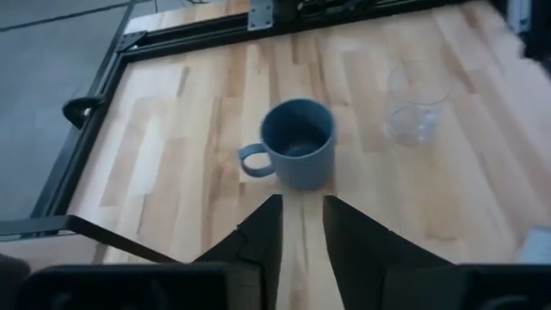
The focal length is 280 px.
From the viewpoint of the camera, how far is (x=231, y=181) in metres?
0.40

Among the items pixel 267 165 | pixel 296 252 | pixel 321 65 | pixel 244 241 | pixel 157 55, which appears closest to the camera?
pixel 244 241

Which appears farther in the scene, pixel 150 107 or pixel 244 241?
pixel 150 107

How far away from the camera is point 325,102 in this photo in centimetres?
44.2

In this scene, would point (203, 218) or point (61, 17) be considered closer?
point (203, 218)

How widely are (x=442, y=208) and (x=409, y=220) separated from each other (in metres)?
0.04

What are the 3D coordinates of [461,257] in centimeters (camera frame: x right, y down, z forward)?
(19.4, 10.6, 29.3)

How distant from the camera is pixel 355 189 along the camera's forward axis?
0.36m

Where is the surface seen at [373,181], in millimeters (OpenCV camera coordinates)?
(122, 30, 358)

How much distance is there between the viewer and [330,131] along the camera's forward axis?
0.32m

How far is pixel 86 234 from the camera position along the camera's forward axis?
20.4 cm

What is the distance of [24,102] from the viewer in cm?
206.9

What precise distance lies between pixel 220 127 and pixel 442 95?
0.34m

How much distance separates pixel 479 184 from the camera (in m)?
0.33

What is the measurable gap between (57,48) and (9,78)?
0.43 m

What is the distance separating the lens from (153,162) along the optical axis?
1.448 feet

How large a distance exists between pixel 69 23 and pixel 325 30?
307.8cm

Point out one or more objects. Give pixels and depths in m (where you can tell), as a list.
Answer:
- clear glass cup (417, 108)
- blue-grey mug (297, 142): 0.392 m
